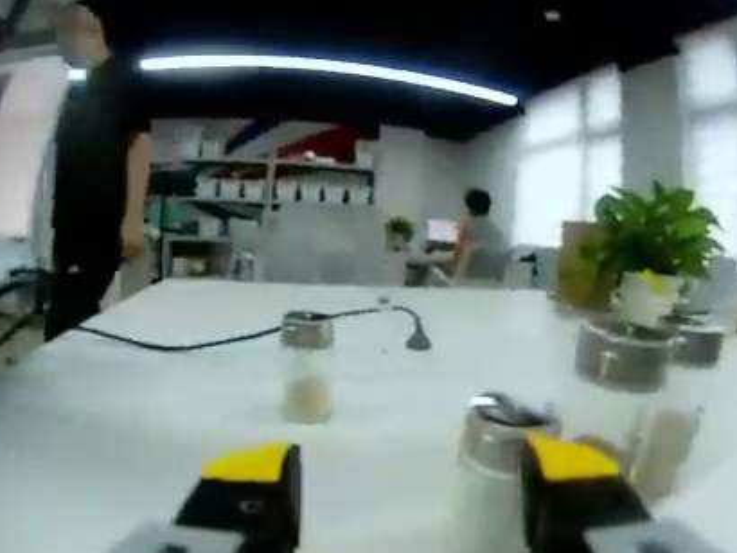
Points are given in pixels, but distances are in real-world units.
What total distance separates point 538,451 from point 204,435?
0.839 feet

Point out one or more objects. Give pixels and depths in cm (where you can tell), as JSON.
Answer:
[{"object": "small shaker", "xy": [304, 367], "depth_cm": 29.3}, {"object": "short seasoning bottle", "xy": [495, 474], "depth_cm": 13.7}, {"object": "black cable", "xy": [180, 347]}, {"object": "potted plant", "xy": [649, 239], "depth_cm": 70.7}]

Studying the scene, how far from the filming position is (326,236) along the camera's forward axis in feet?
4.84

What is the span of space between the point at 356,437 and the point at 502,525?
0.530ft

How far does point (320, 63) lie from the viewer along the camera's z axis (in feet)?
10.52

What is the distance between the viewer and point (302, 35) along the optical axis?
292.9 centimetres

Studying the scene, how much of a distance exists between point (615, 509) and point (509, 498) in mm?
86

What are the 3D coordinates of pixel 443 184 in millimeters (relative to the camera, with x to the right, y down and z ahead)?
(1092, -1385, 5403)

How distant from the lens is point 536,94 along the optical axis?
3.69m

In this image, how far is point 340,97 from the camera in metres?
4.92

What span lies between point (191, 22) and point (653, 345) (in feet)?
12.13

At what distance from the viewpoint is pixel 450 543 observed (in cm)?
16.4

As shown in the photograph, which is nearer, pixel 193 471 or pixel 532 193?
pixel 193 471

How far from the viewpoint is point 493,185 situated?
4.72m

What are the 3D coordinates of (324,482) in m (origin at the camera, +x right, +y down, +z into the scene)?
(-0.032, 0.134, 0.220)

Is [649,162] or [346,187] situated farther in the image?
[346,187]

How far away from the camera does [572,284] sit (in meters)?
0.98

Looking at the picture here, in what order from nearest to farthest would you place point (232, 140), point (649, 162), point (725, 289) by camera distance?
point (725, 289), point (649, 162), point (232, 140)
